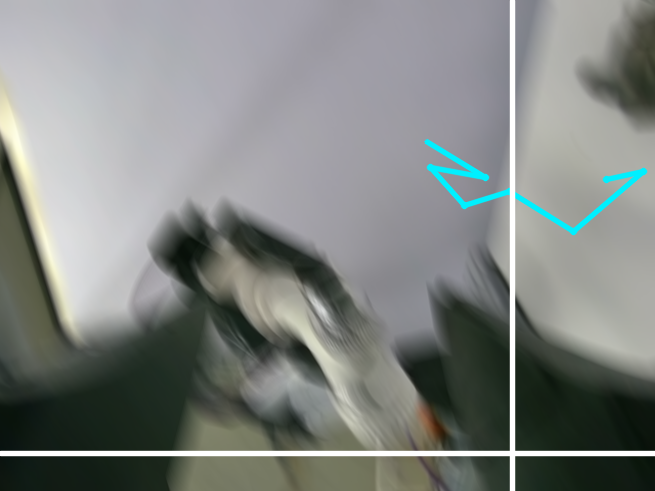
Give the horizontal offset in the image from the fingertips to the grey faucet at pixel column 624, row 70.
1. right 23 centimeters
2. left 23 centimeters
1
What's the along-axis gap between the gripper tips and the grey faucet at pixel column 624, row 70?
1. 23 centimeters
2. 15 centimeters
1
